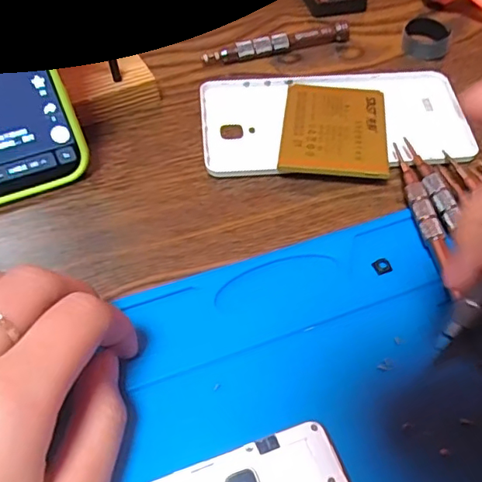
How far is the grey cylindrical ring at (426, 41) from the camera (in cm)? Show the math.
Opposite edges: (402, 38), (450, 38)
Actual size across the line of sight: about 3.0 cm
Size in the image = 450 - 402 = 48 px
Focal length: about 520 px
Depth = focal length * actual size / size in the image = 520 * 3.0 / 48 = 32.5 cm
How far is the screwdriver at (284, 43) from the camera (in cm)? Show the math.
Opposite edges: (201, 59), (349, 30)
Actual size across the line of sight: about 9.3 cm
Size in the image = sqrt((349 - 201)^2 + (59 - 30)^2) = 151 px
Depth = focal length * actual size / size in the image = 520 * 9.3 / 151 = 32.0 cm
